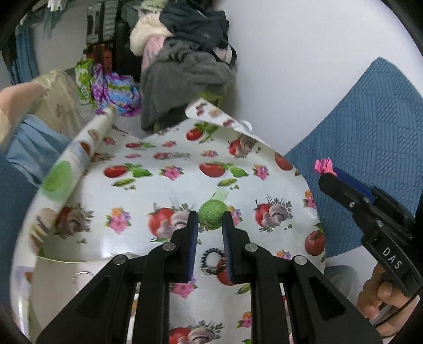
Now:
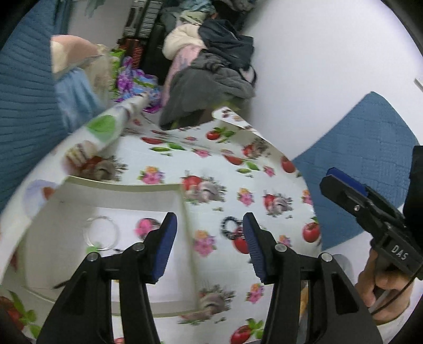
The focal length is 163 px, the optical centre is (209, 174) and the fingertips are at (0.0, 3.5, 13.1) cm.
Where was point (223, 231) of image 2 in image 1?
[204, 267]
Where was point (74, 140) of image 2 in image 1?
[34, 210]
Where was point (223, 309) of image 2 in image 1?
[213, 338]
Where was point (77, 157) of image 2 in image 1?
[39, 233]
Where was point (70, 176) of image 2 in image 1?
[38, 256]
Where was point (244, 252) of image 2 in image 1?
[229, 284]
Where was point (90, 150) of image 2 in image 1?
[48, 218]
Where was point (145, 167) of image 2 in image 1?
[110, 210]
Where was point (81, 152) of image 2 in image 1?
[41, 225]
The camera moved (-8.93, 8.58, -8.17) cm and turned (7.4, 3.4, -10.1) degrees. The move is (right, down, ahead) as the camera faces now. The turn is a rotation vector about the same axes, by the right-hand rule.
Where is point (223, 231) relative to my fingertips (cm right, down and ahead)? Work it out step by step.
In image 1: (204, 267)
Lens distortion: too large to triangulate
Depth by eye ≈ 33.5 cm
Right of the camera ≈ 2.9 cm
Down from the camera ≈ 12.1 cm
From the fingertips = (right, down, depth) - fingertips = (2.9, 12.1, 33.5) - (0.0, 3.5, 13.1) = (2.9, 8.6, 20.4) cm
Between the fingers? no
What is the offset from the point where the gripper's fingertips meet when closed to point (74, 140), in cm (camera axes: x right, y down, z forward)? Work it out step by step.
In image 1: (34, 210)
Lens distortion: too large to triangulate
Depth by eye ≈ 20.5 cm
Right of the camera ≈ -23.6 cm
Down from the camera ≈ -6.1 cm
From the fingertips = (right, down, depth) - fingertips = (-23.6, -6.1, 20.5) - (0.0, 3.5, 13.1) = (-23.6, -9.6, 7.4) cm
Between the fingers? no
